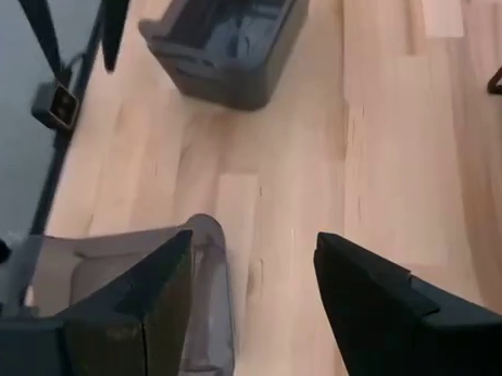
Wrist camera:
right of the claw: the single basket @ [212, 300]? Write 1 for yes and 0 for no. 0
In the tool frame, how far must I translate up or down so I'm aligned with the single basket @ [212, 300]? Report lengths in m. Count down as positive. 0.177
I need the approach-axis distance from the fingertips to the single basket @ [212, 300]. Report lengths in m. 0.191
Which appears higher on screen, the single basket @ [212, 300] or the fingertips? the fingertips
